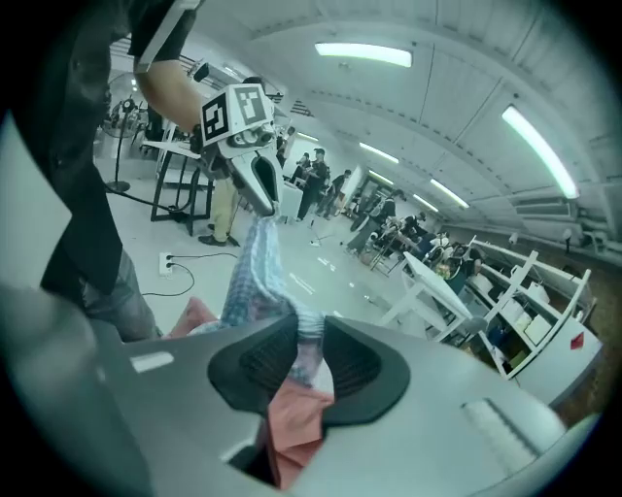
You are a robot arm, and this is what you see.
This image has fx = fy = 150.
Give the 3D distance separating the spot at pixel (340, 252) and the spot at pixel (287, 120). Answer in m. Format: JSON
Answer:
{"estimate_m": 3.07}
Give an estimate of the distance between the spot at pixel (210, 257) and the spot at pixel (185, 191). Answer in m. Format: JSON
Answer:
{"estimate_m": 1.72}
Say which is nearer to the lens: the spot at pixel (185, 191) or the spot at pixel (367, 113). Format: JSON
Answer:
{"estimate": "spot at pixel (185, 191)"}
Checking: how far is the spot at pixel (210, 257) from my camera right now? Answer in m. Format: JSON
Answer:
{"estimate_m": 1.17}
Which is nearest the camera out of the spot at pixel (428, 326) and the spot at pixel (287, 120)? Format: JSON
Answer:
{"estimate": "spot at pixel (428, 326)"}
